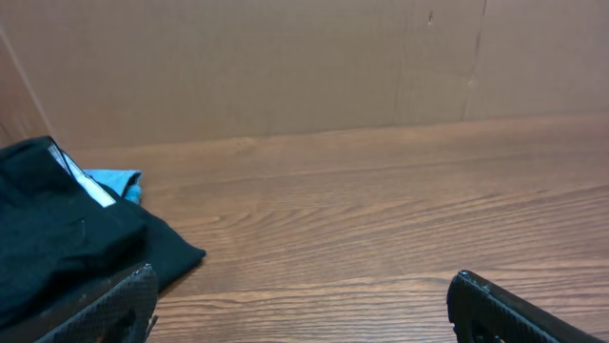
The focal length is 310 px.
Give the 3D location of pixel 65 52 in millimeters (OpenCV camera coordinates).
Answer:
(-409, -203, 520)

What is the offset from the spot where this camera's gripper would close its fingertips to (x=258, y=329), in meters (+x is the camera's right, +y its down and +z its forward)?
(-0.039, 0.100, 0.167)

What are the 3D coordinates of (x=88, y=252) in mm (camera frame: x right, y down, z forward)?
(-184, 68, 260)

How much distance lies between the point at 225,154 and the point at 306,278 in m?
0.316

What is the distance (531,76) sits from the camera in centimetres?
60.4

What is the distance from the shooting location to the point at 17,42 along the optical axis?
0.507 metres

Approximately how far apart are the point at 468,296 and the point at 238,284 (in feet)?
0.842

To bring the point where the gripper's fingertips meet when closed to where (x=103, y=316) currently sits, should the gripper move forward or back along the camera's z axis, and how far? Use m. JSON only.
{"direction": "back", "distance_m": 0.024}

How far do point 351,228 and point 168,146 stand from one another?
41.1 cm

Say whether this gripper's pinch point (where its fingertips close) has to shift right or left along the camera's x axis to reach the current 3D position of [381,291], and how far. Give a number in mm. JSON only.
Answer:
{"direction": "right", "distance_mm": 72}

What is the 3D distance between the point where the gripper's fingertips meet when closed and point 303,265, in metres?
0.234

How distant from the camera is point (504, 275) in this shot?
296mm

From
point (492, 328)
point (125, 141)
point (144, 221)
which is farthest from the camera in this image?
point (125, 141)

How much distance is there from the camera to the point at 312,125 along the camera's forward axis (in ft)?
2.028

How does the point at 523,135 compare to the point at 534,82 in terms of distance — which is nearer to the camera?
the point at 523,135

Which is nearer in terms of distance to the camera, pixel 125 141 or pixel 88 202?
pixel 88 202

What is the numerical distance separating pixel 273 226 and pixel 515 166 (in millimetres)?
377

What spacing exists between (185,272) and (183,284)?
0.015m

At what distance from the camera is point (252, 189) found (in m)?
0.450

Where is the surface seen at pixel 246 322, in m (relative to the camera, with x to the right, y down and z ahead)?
(-0.051, 0.131, 0.268)

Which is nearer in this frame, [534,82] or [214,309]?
[214,309]

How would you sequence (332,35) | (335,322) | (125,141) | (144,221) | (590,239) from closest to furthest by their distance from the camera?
1. (335,322)
2. (144,221)
3. (590,239)
4. (332,35)
5. (125,141)

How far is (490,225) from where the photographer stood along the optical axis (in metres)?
0.357

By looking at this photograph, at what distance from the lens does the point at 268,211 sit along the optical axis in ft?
1.322

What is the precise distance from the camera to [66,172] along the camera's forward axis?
0.348 meters

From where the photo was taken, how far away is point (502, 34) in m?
0.564

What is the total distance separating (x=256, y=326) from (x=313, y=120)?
425 millimetres
